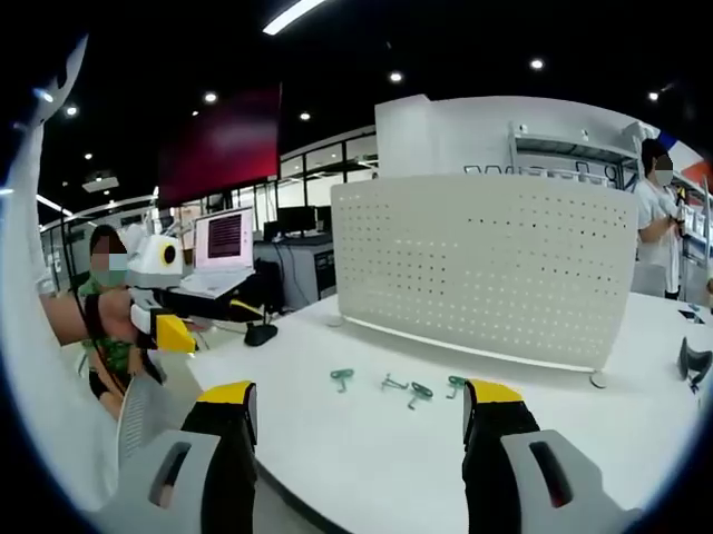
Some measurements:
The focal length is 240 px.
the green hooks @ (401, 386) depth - 15.1 inches
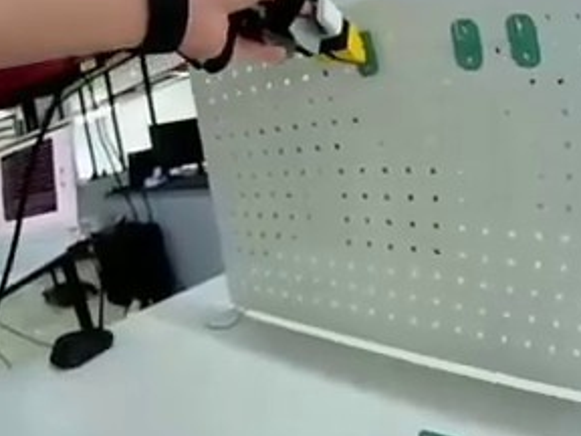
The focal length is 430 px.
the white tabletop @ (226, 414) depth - 15.0 inches
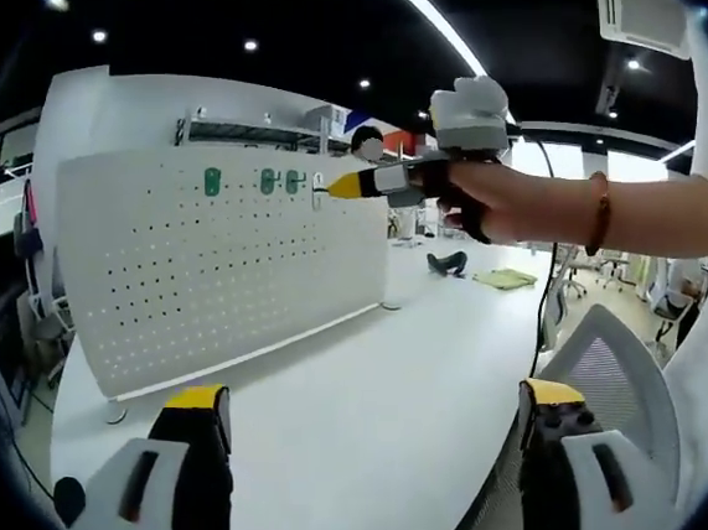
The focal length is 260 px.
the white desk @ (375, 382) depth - 15.4 inches
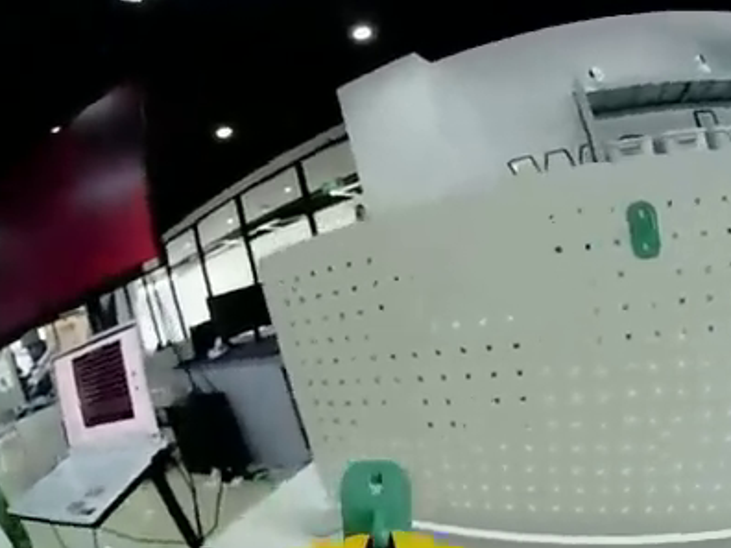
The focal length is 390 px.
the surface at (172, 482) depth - 94.5 inches
